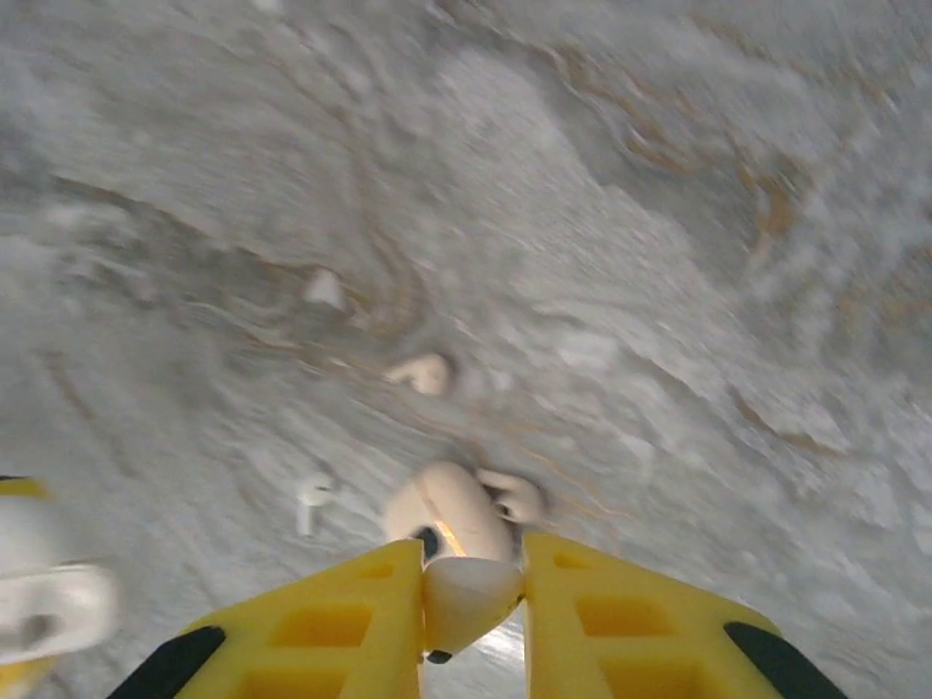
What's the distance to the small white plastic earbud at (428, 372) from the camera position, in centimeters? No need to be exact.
24 centimeters
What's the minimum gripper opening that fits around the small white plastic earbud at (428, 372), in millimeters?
17 millimeters
